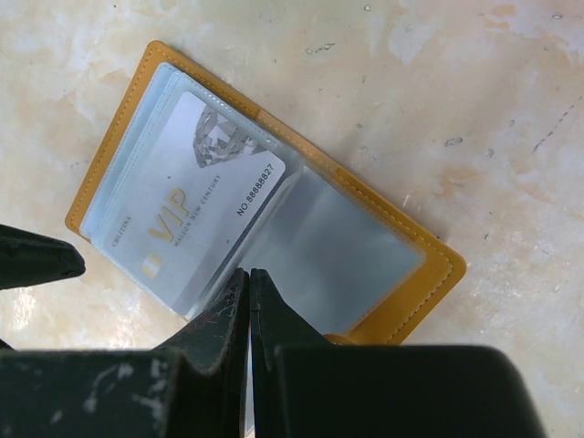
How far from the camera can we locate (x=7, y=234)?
0.303 ft

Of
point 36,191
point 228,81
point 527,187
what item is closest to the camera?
point 527,187

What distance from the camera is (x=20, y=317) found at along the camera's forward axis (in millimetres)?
224

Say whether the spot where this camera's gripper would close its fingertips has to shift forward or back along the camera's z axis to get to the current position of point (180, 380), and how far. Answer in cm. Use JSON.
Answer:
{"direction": "back", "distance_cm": 11.7}

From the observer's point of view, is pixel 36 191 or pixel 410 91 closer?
pixel 410 91

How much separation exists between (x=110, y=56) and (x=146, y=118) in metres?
0.04

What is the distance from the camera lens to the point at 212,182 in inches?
6.40

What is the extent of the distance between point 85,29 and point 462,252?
0.20 metres

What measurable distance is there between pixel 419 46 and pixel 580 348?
4.88 inches

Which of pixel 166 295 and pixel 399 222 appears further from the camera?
pixel 166 295

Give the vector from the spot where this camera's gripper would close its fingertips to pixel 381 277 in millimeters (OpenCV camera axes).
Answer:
(50, 2, 9)

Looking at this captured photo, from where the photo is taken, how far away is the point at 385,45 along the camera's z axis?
15.1 cm

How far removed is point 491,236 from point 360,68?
0.08 meters

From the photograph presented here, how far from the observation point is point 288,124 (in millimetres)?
165

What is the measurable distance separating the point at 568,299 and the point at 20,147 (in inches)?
10.38

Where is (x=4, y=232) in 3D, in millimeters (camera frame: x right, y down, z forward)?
(-71, 3, 92)

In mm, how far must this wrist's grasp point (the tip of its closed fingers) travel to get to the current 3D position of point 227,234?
25

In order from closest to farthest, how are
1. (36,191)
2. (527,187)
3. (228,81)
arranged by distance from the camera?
(527,187), (228,81), (36,191)

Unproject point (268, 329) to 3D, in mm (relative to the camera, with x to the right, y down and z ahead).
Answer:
(-5, 25, 87)

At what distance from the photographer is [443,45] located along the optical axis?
0.15m

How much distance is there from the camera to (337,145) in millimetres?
161

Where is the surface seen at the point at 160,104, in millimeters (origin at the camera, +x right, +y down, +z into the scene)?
(-56, -49, 165)

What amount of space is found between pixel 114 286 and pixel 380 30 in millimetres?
173

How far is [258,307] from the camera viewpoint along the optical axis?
0.10 m

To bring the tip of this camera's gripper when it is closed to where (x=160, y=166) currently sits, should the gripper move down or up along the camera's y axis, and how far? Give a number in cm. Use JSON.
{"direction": "up", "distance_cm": 4.4}

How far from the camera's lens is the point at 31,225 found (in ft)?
0.69
